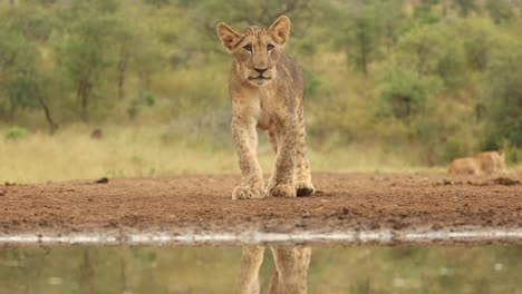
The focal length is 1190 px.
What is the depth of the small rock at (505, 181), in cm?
1470.3
